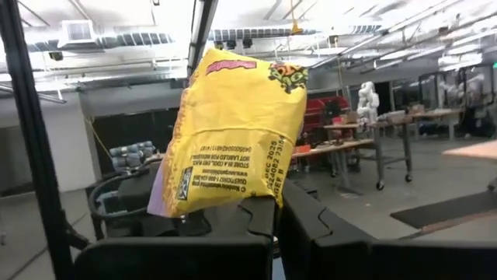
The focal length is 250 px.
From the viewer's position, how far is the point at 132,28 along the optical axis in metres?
3.610

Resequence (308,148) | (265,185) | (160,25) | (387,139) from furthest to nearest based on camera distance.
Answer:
(387,139)
(160,25)
(308,148)
(265,185)

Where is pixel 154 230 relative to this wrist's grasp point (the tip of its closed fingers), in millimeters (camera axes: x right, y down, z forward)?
(-155, 115, 266)

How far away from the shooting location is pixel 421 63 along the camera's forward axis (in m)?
4.843

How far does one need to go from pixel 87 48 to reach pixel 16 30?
3.762 meters

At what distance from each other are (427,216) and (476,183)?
48.94 inches

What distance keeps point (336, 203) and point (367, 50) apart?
3.164m

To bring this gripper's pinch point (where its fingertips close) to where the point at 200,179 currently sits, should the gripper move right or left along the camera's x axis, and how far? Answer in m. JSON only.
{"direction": "left", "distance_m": 0.029}

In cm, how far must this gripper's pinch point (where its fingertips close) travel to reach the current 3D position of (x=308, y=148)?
332.4

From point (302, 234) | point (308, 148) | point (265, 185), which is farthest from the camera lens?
point (308, 148)

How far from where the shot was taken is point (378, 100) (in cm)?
344.1

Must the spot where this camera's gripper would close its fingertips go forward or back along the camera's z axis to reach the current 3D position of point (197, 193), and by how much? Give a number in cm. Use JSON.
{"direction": "back", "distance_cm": 1.8}

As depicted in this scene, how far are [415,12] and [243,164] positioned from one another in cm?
541.1

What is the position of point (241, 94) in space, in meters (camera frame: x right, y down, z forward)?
(-0.003, -0.018, 0.098)

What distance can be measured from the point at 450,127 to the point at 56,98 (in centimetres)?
764.4

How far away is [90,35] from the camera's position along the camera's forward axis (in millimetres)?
3388

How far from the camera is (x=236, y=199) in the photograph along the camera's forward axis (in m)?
0.086

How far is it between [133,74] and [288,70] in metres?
5.121

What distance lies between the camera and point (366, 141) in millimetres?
3484

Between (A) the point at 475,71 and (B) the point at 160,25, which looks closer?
(B) the point at 160,25

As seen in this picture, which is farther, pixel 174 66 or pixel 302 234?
pixel 174 66

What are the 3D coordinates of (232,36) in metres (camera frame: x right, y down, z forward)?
(-0.306, -1.718, 4.117)

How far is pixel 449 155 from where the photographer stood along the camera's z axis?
1.716 m

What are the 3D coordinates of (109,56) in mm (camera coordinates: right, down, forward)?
(-2366, -1417, 4182)

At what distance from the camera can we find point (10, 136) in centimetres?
469.9

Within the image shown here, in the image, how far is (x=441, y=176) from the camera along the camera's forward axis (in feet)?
11.717

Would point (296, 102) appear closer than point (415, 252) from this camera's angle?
No
